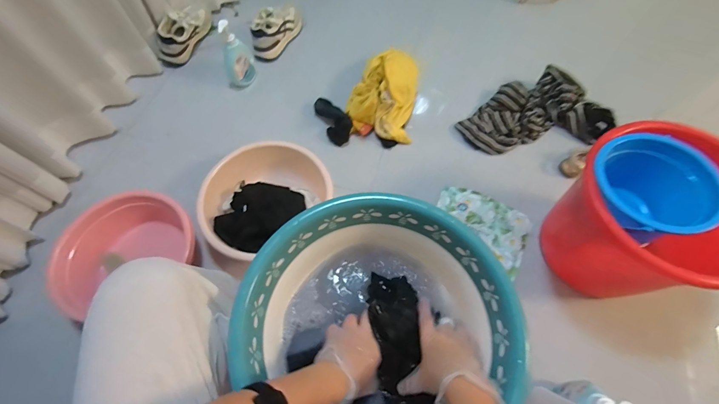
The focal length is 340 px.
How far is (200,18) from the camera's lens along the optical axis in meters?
1.223

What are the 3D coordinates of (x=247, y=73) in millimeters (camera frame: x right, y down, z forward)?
(-371, -428, 1124)

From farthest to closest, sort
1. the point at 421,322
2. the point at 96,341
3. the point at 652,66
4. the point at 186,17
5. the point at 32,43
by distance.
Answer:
the point at 652,66 > the point at 186,17 > the point at 32,43 > the point at 421,322 > the point at 96,341

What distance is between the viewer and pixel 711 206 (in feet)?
1.944

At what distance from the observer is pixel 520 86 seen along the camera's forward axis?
106.3 cm

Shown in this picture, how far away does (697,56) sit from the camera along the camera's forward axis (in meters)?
1.645

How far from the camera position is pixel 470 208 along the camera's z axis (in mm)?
897

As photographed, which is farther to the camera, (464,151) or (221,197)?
(464,151)

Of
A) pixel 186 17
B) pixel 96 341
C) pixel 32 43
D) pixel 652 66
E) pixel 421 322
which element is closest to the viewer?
pixel 96 341

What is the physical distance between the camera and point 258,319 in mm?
467

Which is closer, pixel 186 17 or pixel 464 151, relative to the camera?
pixel 464 151

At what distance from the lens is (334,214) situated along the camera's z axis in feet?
1.711

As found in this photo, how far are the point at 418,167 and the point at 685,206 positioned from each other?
23.27 inches

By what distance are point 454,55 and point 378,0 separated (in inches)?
21.83

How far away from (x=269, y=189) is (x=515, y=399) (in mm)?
654

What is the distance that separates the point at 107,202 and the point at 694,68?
2.525 m

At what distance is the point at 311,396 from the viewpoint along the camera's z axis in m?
0.374

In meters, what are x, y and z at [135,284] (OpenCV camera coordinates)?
(-0.255, 0.095, 0.387)

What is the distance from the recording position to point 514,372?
0.416m

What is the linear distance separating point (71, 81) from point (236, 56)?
0.439 metres

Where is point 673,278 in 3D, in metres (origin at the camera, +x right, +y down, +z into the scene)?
(0.530, 0.129, 0.572)

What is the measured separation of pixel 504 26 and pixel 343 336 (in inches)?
78.64

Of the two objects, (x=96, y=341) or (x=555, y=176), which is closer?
(x=96, y=341)
